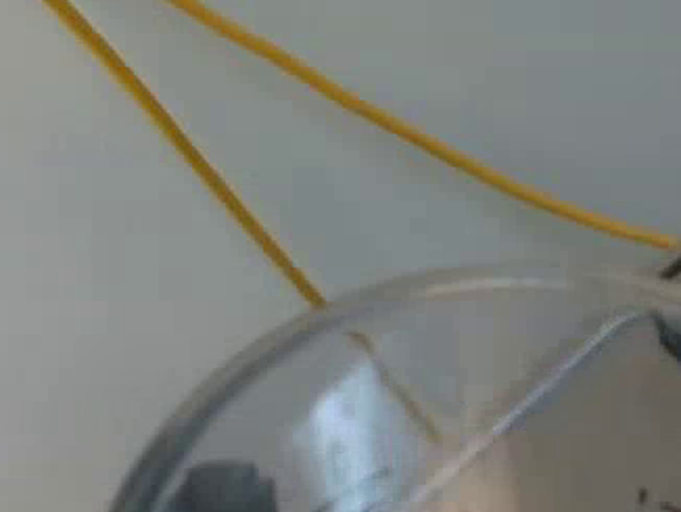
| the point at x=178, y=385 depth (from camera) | 39 in |
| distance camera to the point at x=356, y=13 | 36 in |
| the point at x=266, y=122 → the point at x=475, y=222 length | 8 in |
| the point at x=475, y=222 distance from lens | 40 in |
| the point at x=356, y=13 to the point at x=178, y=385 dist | 12 in |
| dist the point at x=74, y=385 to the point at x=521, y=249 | 15 in |
